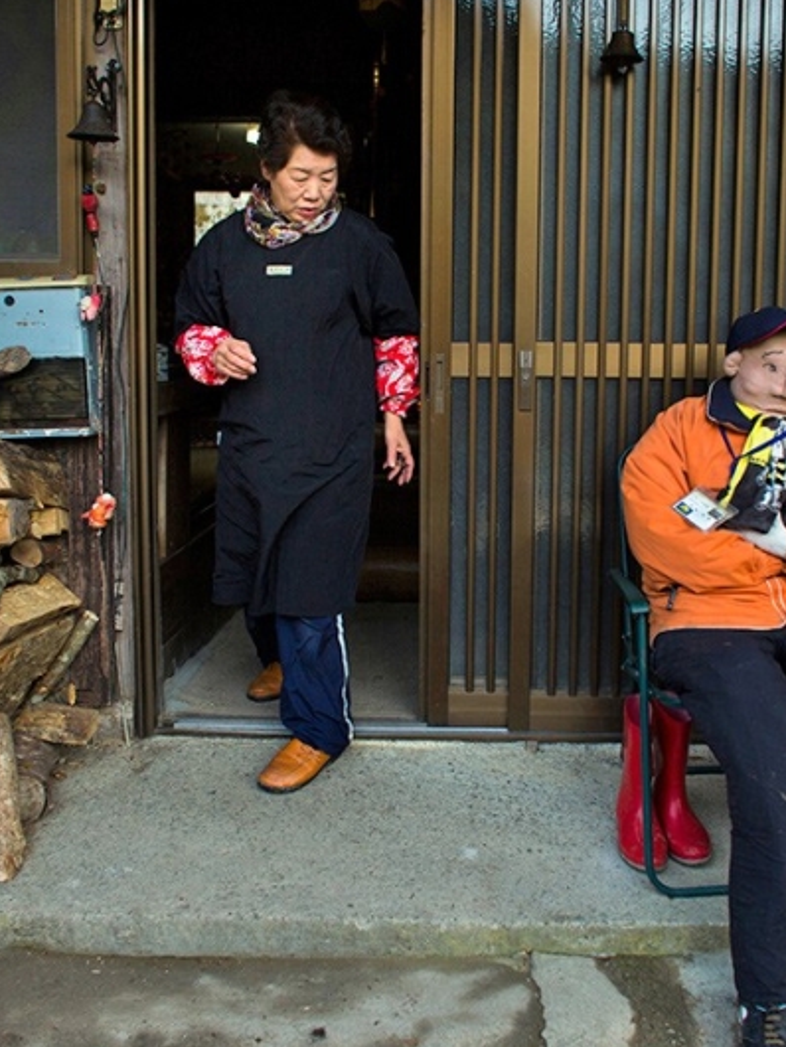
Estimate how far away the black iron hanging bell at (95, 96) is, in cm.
347.9
